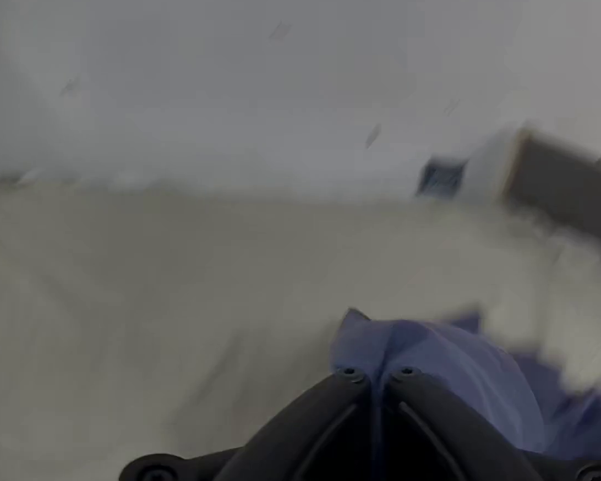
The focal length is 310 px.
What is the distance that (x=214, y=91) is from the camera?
31.92 inches

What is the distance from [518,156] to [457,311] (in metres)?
0.874

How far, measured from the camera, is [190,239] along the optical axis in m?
0.534

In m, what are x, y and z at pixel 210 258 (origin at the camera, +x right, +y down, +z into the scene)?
(-0.145, 0.030, 0.498)

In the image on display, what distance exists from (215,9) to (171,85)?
241 mm

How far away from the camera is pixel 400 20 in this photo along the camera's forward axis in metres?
0.753

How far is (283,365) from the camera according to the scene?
342mm

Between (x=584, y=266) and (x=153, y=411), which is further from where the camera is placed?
(x=584, y=266)

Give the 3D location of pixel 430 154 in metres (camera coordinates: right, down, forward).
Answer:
(0.446, -0.302, 0.997)

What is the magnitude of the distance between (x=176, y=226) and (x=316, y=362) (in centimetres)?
36.7

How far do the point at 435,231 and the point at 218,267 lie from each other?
46.6 cm

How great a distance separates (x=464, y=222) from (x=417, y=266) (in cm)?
28.8

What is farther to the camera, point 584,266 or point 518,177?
point 518,177

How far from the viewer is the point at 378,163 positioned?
99.0cm

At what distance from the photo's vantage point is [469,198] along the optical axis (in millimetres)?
993

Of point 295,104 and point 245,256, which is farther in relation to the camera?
point 295,104

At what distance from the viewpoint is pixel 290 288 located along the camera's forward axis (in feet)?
1.513

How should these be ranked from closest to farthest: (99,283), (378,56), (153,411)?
(153,411) → (99,283) → (378,56)

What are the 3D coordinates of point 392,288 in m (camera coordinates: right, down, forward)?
(0.143, 0.077, 0.479)

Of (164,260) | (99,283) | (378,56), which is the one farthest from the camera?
(378,56)

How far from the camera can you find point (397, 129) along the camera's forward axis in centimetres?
93.6

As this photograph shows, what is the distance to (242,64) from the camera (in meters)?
0.783

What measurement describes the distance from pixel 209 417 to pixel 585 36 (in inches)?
69.41
